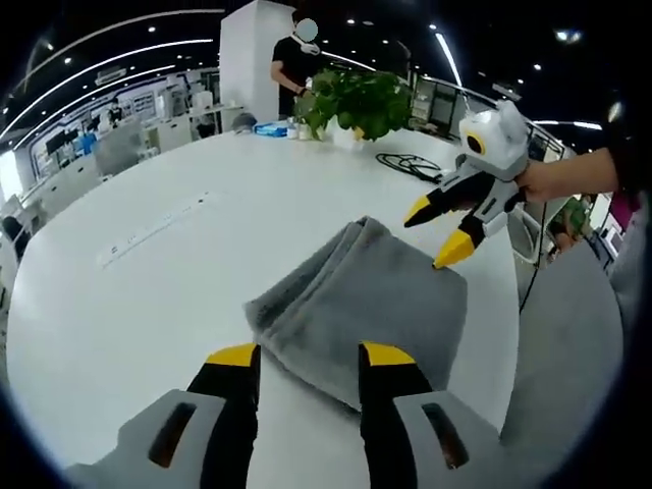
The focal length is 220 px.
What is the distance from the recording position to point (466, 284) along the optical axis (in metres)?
0.19

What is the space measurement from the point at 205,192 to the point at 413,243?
41.7 cm

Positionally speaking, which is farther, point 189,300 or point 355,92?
point 355,92

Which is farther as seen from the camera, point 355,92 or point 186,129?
point 186,129

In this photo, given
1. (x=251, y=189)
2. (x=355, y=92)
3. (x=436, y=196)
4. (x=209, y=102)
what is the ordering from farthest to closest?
(x=209, y=102)
(x=355, y=92)
(x=251, y=189)
(x=436, y=196)

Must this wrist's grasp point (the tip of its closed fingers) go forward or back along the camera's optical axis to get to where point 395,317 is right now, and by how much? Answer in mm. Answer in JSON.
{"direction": "forward", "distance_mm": 47}

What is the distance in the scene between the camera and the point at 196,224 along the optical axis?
321 millimetres

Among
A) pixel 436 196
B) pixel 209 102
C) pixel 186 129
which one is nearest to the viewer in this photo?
pixel 436 196

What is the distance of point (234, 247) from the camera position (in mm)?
287

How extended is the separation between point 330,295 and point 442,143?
157.6 centimetres

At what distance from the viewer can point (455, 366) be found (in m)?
0.17

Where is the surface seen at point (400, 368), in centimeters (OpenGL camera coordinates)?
(3.5, -5.1, -7.7)

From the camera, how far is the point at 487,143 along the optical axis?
0.497 ft

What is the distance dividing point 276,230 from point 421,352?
25.3 cm

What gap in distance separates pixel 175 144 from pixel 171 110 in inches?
38.12

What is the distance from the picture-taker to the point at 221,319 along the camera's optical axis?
0.667ft

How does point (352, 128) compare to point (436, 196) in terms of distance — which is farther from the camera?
point (352, 128)

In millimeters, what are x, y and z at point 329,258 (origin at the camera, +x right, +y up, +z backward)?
(11, -10, -224)

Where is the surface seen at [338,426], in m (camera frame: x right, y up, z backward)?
(0.017, -0.148, -0.134)

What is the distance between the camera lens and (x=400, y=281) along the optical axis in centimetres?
19.8

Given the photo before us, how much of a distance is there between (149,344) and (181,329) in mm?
47

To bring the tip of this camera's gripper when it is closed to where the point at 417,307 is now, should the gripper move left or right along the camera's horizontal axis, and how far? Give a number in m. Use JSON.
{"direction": "right", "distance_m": 0.092}

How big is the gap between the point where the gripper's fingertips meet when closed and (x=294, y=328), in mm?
44

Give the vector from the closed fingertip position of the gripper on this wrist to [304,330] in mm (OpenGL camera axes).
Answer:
(-9, -14, -37)

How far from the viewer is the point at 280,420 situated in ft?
0.45

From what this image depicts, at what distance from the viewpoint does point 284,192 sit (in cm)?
41.5

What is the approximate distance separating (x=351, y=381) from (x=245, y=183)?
0.43 meters
